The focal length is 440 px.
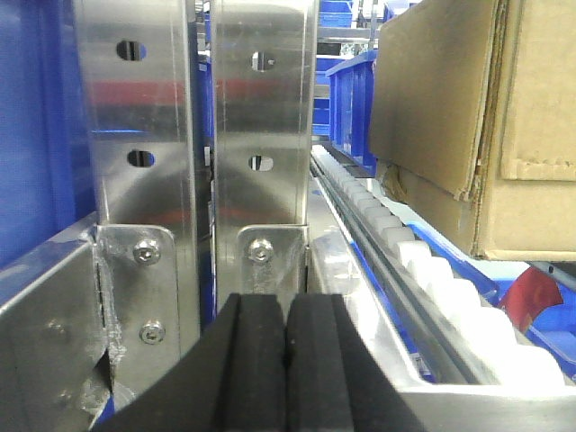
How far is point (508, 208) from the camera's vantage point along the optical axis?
28.4 centimetres

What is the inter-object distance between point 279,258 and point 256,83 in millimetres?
91

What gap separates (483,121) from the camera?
0.289 m

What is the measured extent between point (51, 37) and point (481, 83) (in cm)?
25.6

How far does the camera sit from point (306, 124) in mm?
212

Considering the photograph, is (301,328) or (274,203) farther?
(274,203)

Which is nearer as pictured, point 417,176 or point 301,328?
point 301,328

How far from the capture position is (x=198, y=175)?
8.73 inches

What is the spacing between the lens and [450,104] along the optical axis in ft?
1.079

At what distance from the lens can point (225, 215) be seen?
224mm

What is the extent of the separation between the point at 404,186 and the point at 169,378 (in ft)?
1.338

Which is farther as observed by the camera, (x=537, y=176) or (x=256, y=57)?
(x=537, y=176)

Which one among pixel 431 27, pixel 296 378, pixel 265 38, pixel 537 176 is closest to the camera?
pixel 296 378

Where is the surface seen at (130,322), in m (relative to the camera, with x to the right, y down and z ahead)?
(-0.081, 0.070, 0.246)

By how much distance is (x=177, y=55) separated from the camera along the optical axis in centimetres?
19.6

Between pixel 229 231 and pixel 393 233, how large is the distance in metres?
0.196

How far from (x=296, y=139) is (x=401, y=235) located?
7.80 inches

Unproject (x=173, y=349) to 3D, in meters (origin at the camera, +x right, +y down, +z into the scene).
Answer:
(-0.060, 0.088, 0.257)

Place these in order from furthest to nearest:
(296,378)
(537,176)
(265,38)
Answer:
(537,176), (265,38), (296,378)

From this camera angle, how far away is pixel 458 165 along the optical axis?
0.316m

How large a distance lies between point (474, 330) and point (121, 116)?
21.8 cm

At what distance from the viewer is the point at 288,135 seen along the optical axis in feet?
0.701

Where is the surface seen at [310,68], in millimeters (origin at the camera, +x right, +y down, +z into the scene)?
(15, -59, 206)
